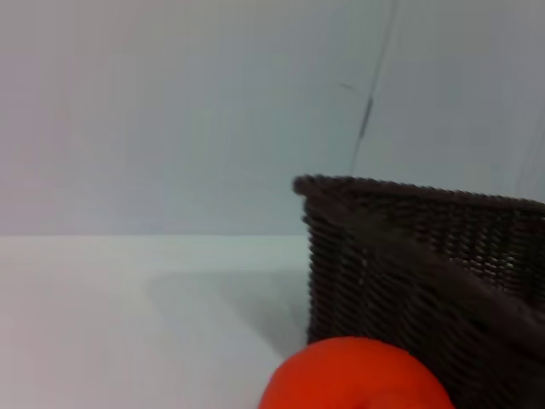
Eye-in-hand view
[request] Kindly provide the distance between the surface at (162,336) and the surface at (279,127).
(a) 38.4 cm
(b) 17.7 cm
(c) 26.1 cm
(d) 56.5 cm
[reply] (c)
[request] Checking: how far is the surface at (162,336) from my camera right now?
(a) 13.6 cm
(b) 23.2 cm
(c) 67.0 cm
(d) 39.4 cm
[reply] (d)
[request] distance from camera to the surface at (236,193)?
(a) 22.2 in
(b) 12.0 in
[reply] (a)
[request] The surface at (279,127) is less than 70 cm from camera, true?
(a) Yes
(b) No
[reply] (a)
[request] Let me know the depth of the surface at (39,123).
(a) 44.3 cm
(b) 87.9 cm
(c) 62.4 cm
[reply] (a)
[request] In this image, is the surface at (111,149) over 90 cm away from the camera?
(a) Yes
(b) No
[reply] (b)
